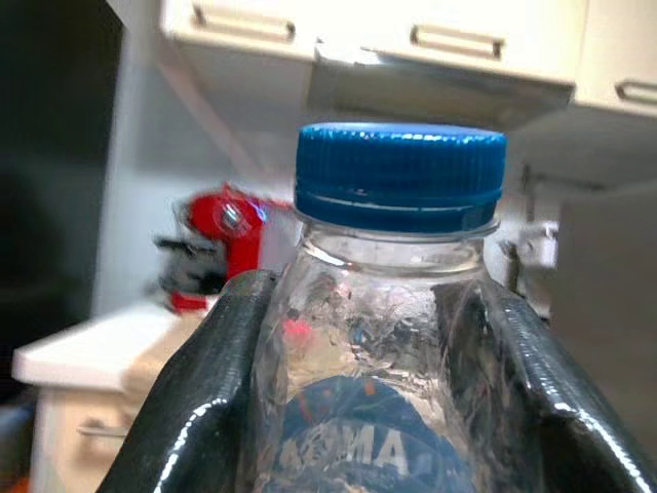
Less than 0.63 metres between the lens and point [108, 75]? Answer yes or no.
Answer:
no
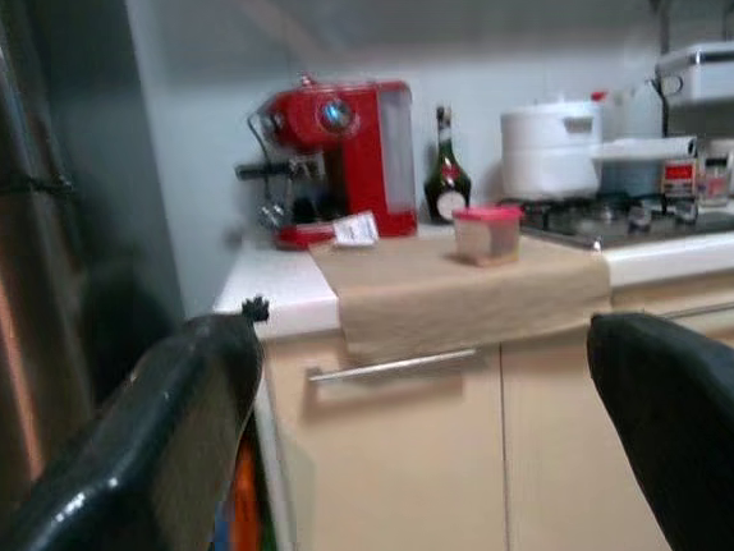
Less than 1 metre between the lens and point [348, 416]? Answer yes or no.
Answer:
yes
